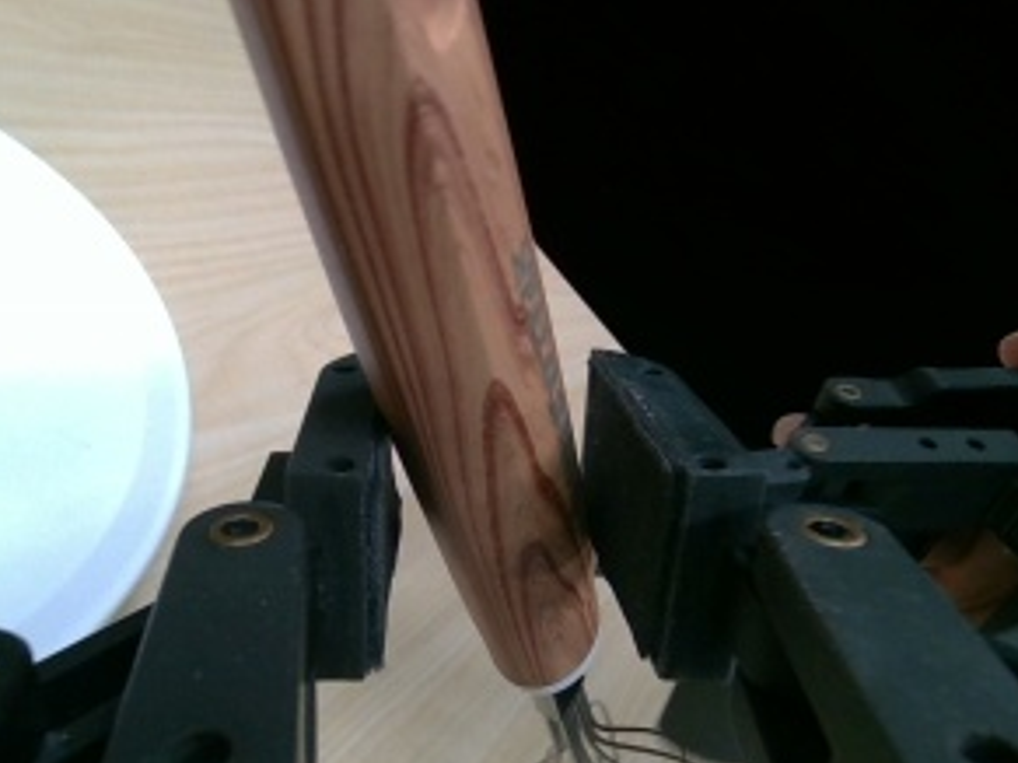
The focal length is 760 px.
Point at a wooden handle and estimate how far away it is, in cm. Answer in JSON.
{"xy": [372, 61], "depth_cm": 6.7}
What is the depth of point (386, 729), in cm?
21.2
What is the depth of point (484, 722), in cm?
23.5
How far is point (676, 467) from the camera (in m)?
0.08
